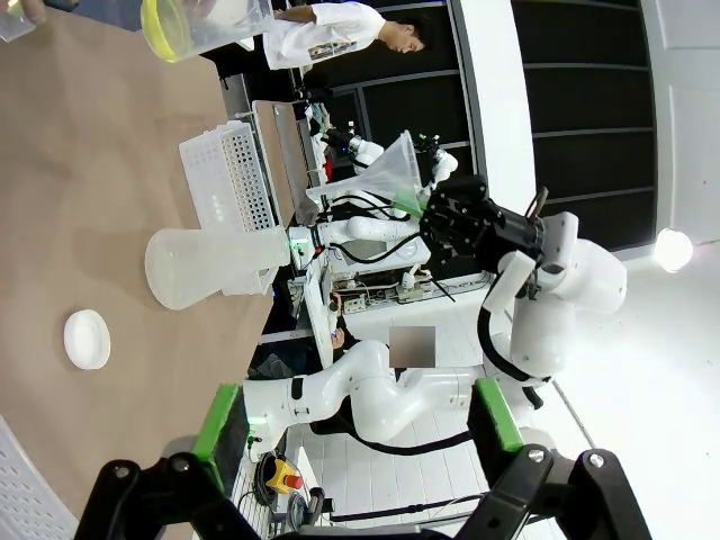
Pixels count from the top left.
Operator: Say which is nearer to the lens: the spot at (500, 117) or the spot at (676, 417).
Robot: The spot at (676, 417)
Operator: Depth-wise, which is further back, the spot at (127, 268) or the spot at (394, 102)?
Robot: The spot at (394, 102)
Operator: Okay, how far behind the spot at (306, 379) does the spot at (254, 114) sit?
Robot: 2.3 feet
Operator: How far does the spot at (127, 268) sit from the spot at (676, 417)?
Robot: 12.4 feet
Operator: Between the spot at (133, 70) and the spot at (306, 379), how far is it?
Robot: 2.4 feet
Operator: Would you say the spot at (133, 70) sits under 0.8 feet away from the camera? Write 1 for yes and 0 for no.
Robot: 0
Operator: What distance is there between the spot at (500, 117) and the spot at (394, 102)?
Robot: 3.9 feet
